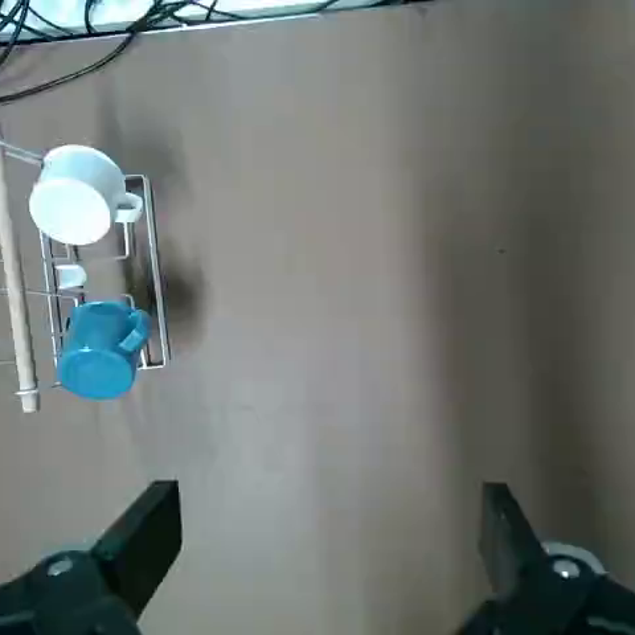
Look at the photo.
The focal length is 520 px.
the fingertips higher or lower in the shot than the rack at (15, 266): lower
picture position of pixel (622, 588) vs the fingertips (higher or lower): lower
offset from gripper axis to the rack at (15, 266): 300 millimeters to the left, 64 millimeters up
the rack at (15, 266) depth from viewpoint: 447 millimeters
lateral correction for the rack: left
